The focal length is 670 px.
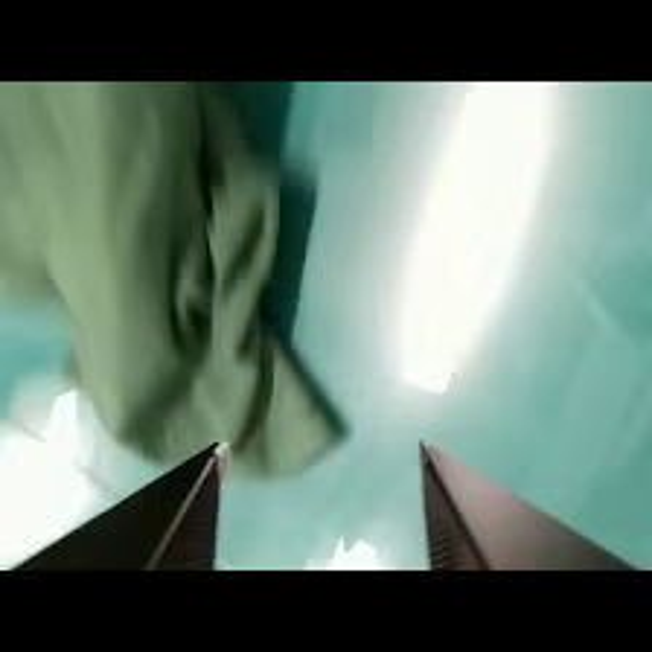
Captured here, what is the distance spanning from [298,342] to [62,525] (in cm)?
28.8

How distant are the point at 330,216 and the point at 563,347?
121mm

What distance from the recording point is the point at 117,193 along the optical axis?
0.298m

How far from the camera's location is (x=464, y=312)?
0.961 ft

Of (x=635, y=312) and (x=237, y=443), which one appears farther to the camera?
(x=237, y=443)

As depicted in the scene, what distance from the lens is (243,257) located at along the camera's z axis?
327 millimetres

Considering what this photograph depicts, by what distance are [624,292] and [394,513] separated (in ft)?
0.503

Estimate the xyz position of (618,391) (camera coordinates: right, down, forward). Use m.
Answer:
(0.132, 0.012, 0.263)

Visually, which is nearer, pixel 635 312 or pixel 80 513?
pixel 635 312

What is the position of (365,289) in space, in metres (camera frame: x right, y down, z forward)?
(0.039, -0.035, 0.318)

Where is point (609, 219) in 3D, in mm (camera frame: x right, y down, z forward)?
(124, -54, 255)

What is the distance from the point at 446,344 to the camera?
0.987 feet

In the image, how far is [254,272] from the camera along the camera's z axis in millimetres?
331

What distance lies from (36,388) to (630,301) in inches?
15.66

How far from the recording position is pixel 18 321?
485mm

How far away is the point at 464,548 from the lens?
0.141m

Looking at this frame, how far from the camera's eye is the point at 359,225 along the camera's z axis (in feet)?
1.020

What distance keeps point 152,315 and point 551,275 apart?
18.7cm

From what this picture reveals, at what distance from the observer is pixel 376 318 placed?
0.318 meters

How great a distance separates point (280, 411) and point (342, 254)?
0.311ft

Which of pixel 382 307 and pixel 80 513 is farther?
pixel 80 513
